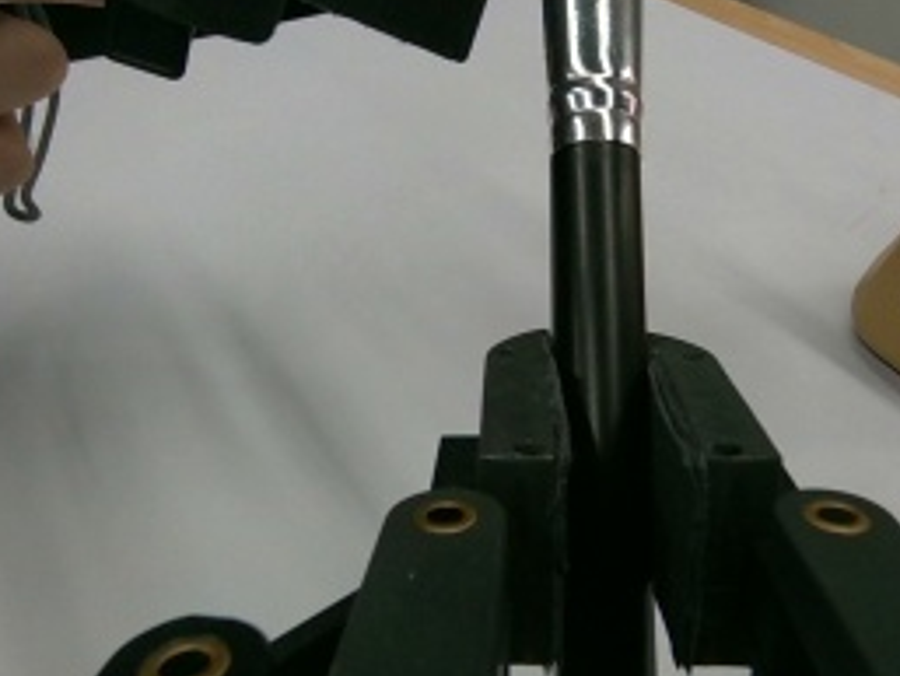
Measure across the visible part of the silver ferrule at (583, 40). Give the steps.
True span ≈ 1.0 cm
Opposite edges: (548, 40), (639, 40)
Span in pixels = 639 - 548 = 91 px
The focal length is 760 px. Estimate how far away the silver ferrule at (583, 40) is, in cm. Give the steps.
Depth = focal length · true span / span in pixels = 760 · 1.0 / 91 = 8.4 cm
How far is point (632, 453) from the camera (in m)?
0.08
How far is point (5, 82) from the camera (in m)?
0.17
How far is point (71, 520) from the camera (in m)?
0.22
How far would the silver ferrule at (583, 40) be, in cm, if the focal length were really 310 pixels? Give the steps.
Depth = focal length · true span / span in pixels = 310 · 1.0 / 91 = 3.4 cm
